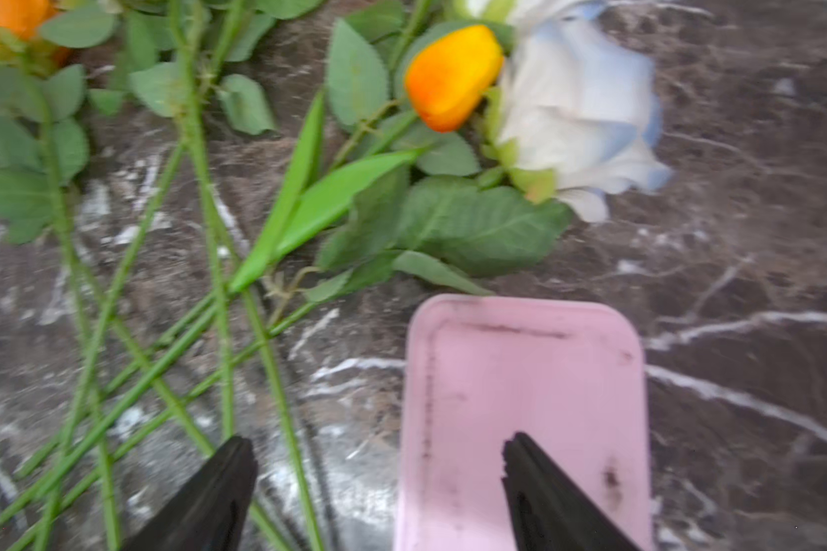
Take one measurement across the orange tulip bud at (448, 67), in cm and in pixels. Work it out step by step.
Physical size ≈ 3.3 cm
Edges: (427, 46), (480, 99)
Size in pixels = √((480 - 427)² + (99 - 46)²) = 75 px
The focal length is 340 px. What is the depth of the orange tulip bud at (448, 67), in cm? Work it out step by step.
Distance from the camera = focal length × physical size / size in pixels = 340 × 3.3 / 75 = 15.0 cm
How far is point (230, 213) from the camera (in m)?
0.217
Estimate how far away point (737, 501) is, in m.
0.134
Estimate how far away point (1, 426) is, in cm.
23.0
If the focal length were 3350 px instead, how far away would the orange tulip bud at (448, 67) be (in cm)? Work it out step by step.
Distance from the camera = focal length × physical size / size in pixels = 3350 × 3.3 / 75 = 147.4 cm
